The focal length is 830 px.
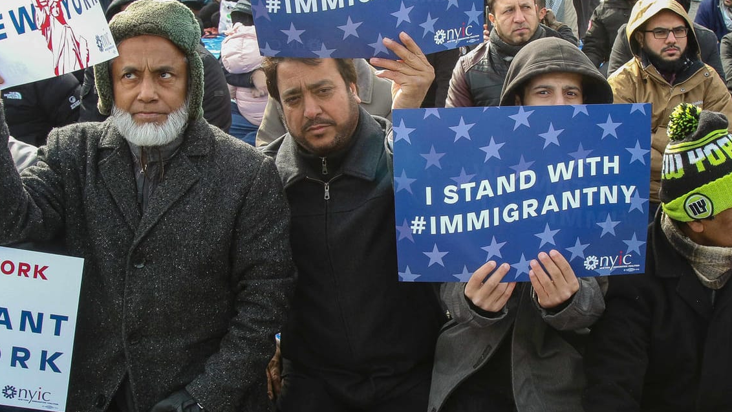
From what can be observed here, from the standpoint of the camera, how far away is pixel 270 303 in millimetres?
2803

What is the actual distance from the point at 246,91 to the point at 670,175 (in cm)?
410

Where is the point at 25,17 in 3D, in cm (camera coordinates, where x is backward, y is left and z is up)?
(-266, 103, 58)

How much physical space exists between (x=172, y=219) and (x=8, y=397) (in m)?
0.81

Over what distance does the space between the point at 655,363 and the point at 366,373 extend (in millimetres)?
1049

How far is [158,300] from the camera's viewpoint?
277 cm

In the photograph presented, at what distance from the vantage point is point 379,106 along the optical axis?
4643 millimetres

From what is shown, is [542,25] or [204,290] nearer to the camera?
[204,290]

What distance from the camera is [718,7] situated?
806cm

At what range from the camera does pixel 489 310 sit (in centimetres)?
260

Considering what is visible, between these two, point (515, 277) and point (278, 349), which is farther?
point (278, 349)

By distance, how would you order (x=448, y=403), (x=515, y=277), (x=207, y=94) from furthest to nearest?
(x=207, y=94) > (x=448, y=403) > (x=515, y=277)

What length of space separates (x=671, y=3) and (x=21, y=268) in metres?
3.93

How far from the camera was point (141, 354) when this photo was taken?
2.80 metres

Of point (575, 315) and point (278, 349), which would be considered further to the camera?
point (278, 349)

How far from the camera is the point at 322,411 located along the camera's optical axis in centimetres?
310

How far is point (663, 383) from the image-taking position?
2.71 m

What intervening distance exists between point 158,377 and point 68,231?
22.6 inches

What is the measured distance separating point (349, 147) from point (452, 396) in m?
1.00

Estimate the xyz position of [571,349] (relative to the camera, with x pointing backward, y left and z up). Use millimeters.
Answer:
(-2867, -728, -508)

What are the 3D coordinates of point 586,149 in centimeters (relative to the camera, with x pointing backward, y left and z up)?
(-252, -69, 18)

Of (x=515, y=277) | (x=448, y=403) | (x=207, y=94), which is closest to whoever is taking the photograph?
(x=515, y=277)

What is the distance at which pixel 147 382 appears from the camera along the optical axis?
281cm
